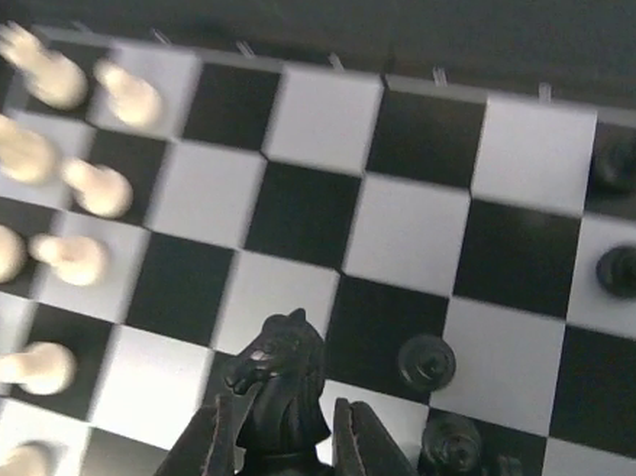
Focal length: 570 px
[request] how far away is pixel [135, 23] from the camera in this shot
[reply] Approximately 20.2 centimeters
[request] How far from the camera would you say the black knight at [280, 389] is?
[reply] Approximately 8.7 centimeters
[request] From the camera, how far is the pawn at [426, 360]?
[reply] Approximately 16.3 centimeters
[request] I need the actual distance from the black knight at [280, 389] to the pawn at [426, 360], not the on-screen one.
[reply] Approximately 8.5 centimeters
